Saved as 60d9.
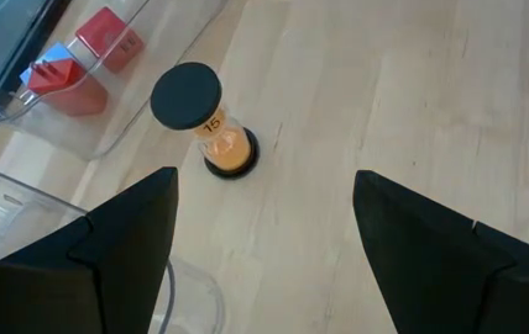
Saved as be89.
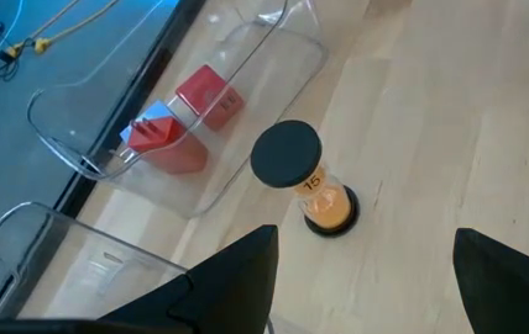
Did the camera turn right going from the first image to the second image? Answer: No.
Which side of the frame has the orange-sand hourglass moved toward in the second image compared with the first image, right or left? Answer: Right.
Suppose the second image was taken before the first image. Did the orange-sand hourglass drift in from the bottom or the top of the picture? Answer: The bottom.
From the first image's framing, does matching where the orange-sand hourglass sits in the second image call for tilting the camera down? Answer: No.
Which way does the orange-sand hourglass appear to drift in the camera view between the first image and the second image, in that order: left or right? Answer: Right.
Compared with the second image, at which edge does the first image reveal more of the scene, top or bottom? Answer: Bottom.
